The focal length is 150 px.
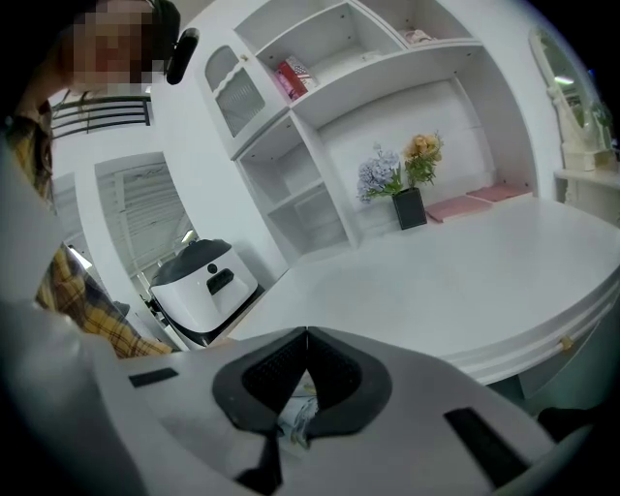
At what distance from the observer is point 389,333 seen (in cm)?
17.0

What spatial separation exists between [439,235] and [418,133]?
0.444 meters

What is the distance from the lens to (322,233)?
2.413 feet

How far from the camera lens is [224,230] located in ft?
3.446

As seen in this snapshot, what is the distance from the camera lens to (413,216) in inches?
16.03

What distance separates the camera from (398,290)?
0.234 metres

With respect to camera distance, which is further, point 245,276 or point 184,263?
point 245,276

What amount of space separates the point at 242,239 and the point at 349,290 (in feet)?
3.056

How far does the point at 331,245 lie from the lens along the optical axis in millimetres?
614

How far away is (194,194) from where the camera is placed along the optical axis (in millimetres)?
1023

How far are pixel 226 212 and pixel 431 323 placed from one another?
3.882 feet

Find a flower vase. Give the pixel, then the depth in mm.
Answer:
(410, 193), 382 mm

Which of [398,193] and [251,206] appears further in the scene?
[251,206]

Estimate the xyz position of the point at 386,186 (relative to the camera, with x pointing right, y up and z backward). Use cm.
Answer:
(20.0, 17.4, -34.1)

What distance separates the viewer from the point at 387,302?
0.223 metres

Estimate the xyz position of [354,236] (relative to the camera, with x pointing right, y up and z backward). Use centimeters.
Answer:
(14.4, 5.1, -46.7)

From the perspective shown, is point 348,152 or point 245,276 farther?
point 245,276

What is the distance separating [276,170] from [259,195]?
0.783 feet
